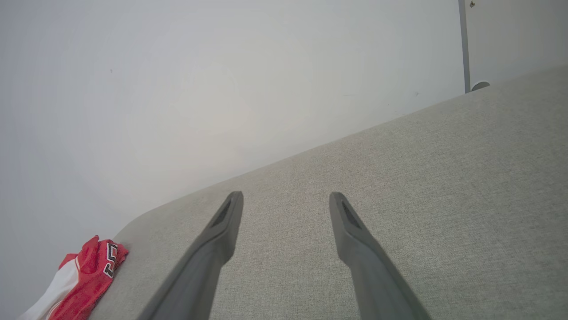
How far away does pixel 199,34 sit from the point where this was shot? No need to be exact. roughly 49 cm
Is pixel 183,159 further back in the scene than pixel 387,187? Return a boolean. true
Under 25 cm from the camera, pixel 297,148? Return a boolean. false
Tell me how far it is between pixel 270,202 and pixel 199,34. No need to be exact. roughly 42 cm
